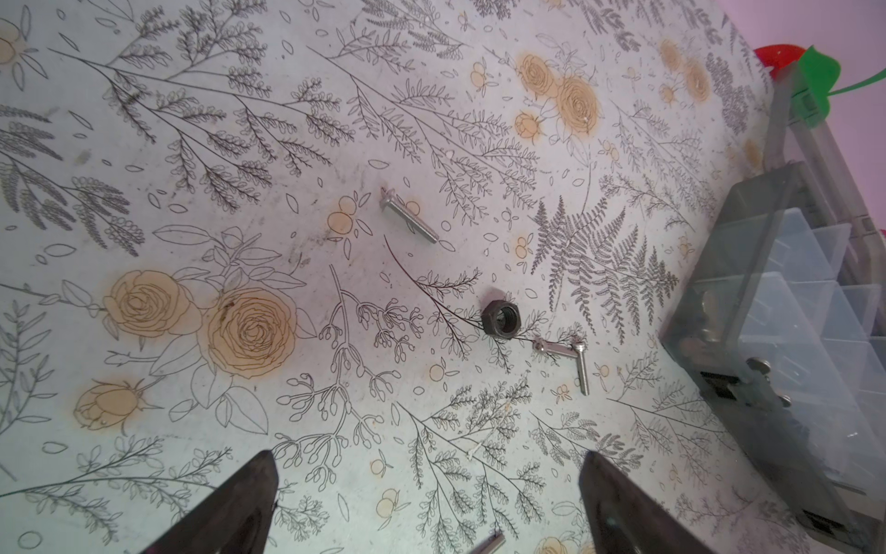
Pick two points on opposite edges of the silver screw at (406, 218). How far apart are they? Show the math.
True span ≈ 3.3 cm
Opposite edges: (382, 194), (426, 238)
Span in pixels = √((426 − 382)² + (238 − 194)²) = 62 px
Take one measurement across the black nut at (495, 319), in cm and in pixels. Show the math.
True span ≈ 2.4 cm
Opposite edges: (481, 319), (520, 319)
Span in pixels = 520 − 481 = 39 px
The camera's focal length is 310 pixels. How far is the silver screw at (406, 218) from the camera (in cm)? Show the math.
Distance = focal length × true span ÷ span in pixels = 310 × 3.3 ÷ 62 = 16.5 cm
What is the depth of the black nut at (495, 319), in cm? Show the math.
Distance = focal length × true span ÷ span in pixels = 310 × 2.4 ÷ 39 = 19.1 cm
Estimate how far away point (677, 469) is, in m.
0.246
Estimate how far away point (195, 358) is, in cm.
13.6
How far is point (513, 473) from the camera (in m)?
0.191
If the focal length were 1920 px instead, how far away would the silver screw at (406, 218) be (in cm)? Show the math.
Distance = focal length × true span ÷ span in pixels = 1920 × 3.3 ÷ 62 = 102.2 cm
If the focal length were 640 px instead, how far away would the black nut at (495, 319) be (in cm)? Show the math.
Distance = focal length × true span ÷ span in pixels = 640 × 2.4 ÷ 39 = 39.4 cm
